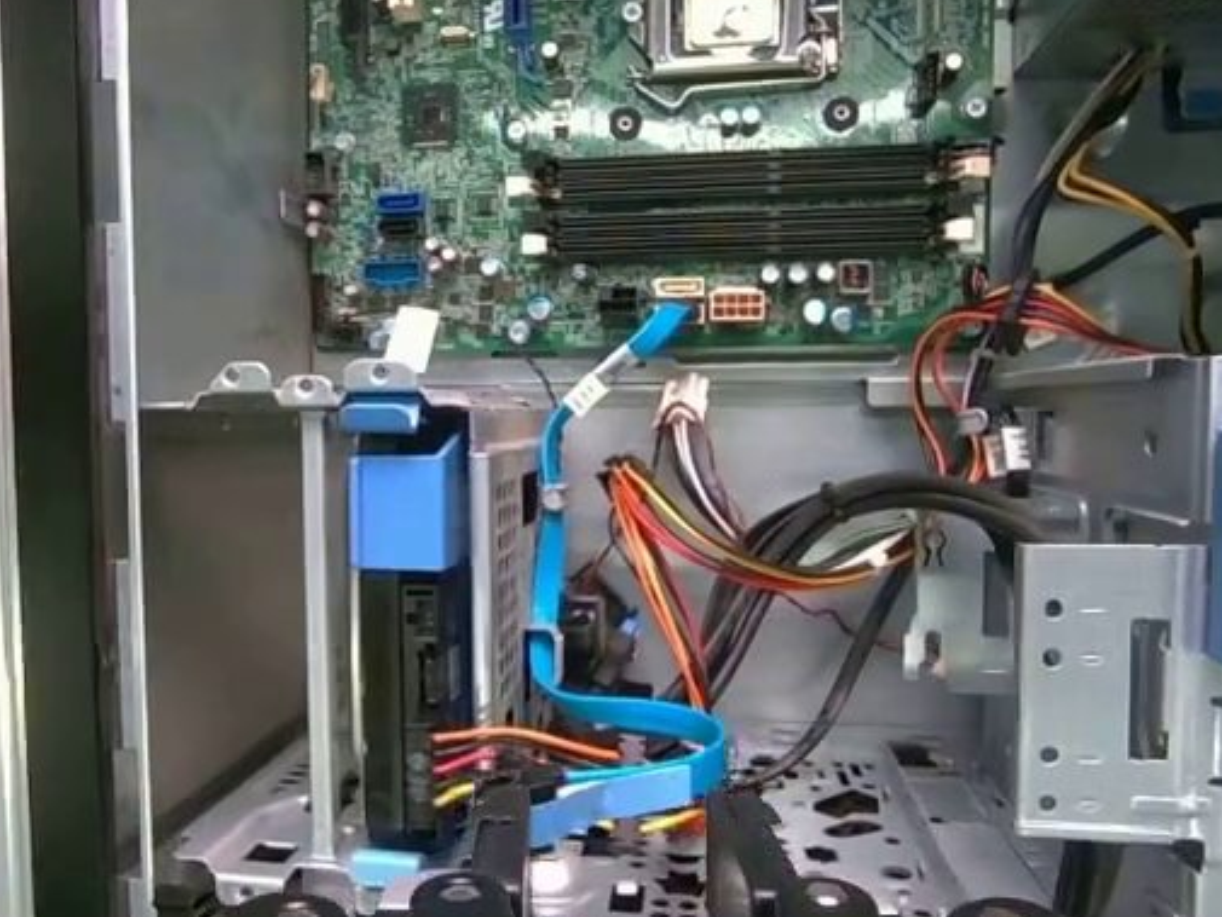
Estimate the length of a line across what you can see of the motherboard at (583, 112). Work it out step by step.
True size ≈ 24.9 cm
Edge pixels: (310, 112), (990, 112)
Apparent size = 990 - 310 = 680 px
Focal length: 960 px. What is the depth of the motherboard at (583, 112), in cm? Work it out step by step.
Distance = focal length * true size / apparent size = 960 * 24.9 / 680 = 35.2 cm
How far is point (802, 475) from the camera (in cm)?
35.9
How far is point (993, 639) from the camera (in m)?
0.298
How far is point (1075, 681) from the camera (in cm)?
19.7
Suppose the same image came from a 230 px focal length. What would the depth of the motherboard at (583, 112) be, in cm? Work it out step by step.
Distance = focal length * true size / apparent size = 230 * 24.9 / 680 = 8.4 cm
